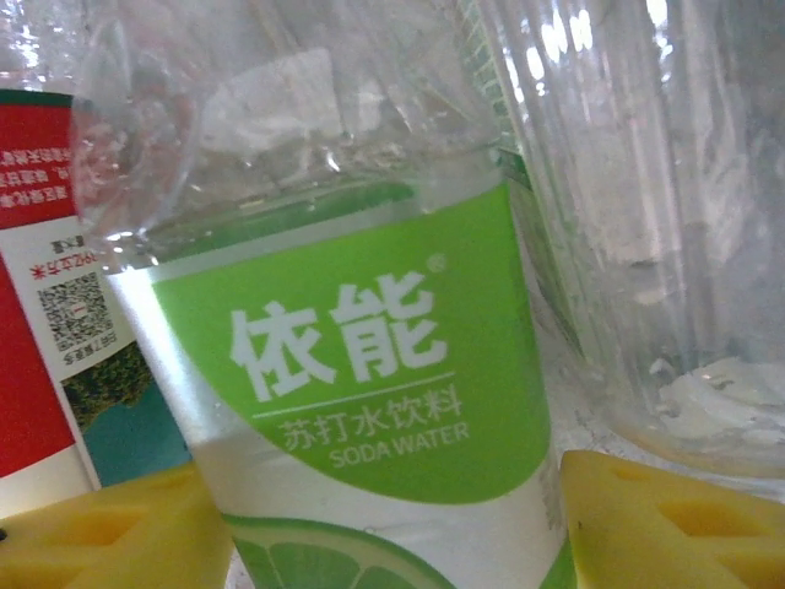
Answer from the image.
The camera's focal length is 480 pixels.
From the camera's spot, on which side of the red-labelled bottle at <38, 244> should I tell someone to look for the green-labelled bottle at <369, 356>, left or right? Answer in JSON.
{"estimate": "right"}
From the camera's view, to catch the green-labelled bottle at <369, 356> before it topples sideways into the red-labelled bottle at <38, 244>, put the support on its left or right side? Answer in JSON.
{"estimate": "left"}
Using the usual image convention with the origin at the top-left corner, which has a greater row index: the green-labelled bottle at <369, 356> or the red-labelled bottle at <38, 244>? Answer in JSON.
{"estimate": "the green-labelled bottle"}
